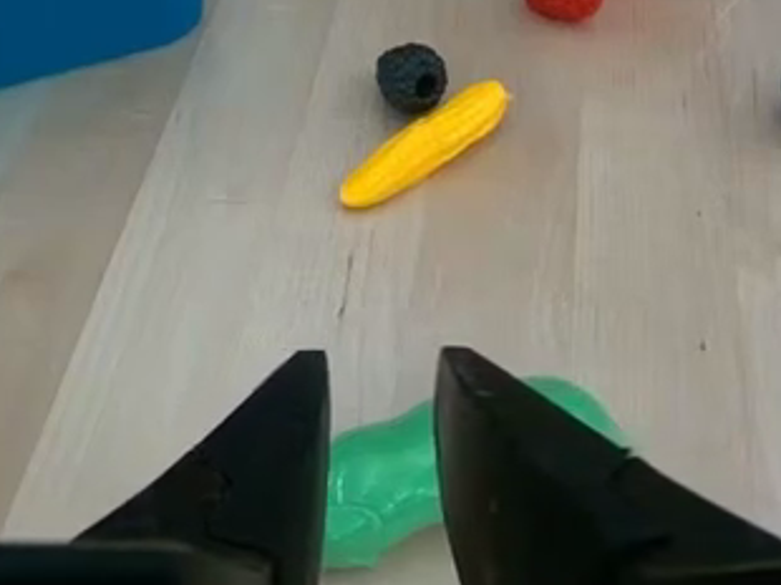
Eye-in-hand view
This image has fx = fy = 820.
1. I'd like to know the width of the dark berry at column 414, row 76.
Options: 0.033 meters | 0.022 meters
0.022 meters
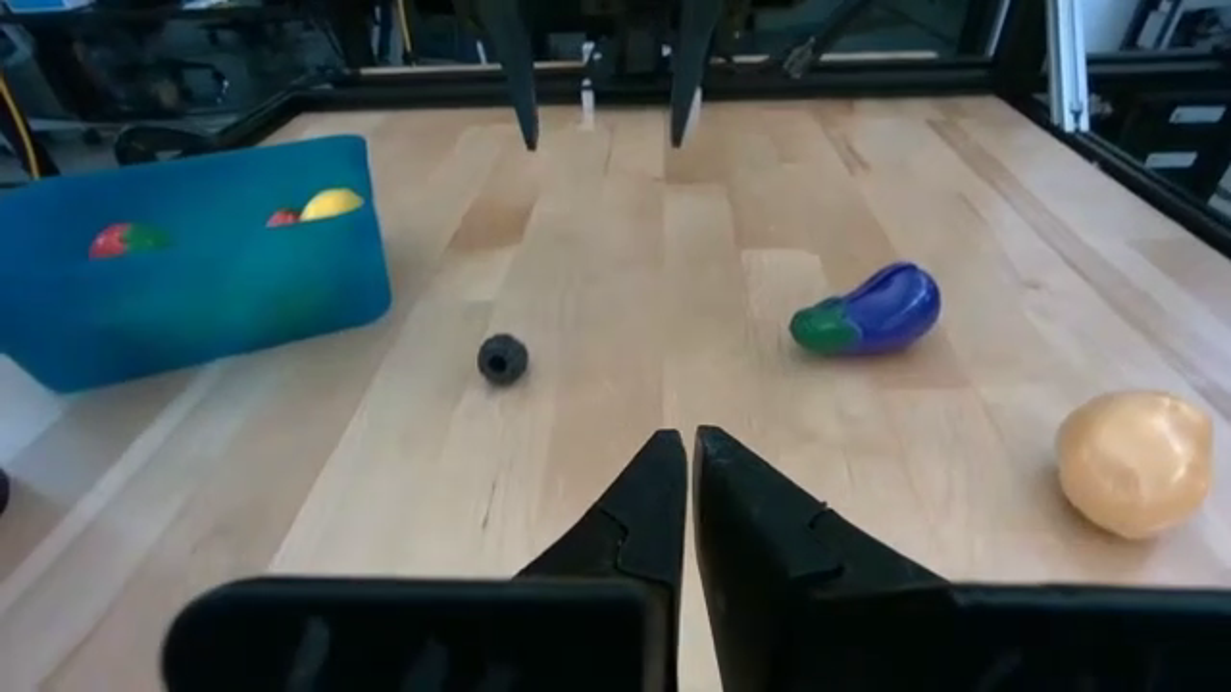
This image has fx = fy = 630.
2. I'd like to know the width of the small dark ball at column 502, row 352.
0.022 meters
